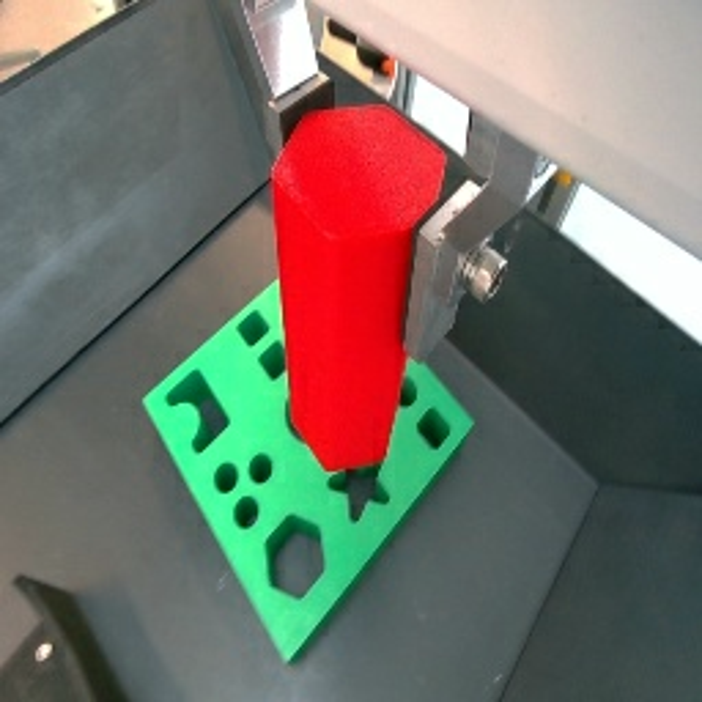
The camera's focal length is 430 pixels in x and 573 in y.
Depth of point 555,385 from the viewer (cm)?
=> 43.3 cm
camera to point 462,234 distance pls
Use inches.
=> 4.4 in
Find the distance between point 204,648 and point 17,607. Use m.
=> 0.177 m
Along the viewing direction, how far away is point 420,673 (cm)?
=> 37.3 cm
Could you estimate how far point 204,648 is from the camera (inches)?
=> 14.9 in
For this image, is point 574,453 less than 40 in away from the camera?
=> Yes
